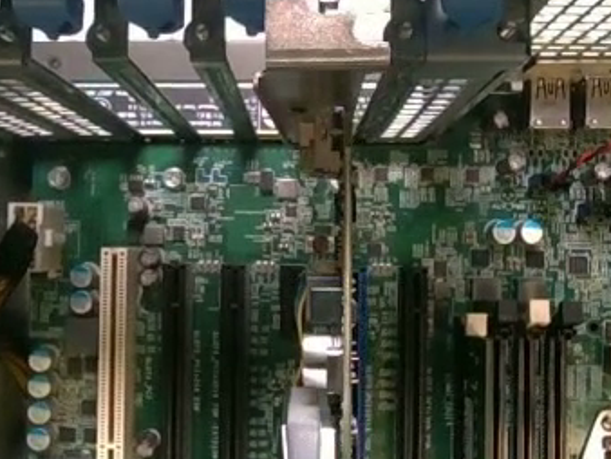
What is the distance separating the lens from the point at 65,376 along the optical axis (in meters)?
0.247

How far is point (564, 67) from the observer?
0.739 feet

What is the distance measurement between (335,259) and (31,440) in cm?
12.2

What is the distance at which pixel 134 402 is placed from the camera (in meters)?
0.246

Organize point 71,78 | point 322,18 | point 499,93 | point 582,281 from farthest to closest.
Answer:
1. point 582,281
2. point 499,93
3. point 71,78
4. point 322,18

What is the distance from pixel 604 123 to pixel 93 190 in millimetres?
175

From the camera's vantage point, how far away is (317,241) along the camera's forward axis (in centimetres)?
24.8

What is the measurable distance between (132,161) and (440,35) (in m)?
0.140

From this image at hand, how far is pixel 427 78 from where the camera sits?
156 mm

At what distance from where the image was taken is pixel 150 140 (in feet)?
0.822

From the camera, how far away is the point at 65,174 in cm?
25.0

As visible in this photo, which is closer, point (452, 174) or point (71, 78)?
point (71, 78)

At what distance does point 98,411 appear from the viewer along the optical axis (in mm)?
236

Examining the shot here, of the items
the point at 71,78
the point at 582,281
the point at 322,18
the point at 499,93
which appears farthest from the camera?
the point at 582,281

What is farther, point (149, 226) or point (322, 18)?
point (149, 226)

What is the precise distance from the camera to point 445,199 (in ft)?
0.827

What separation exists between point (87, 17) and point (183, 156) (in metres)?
0.110

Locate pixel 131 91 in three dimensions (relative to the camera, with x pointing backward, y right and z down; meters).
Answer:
(-0.173, -0.043, -0.034)

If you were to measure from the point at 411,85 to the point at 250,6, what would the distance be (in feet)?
0.151

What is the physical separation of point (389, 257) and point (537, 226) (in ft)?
0.165

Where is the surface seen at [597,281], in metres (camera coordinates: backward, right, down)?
(-0.251, 0.100, 0.018)

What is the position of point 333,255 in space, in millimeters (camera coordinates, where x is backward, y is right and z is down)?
(-251, 9, 9)

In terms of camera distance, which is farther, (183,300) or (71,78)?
(183,300)
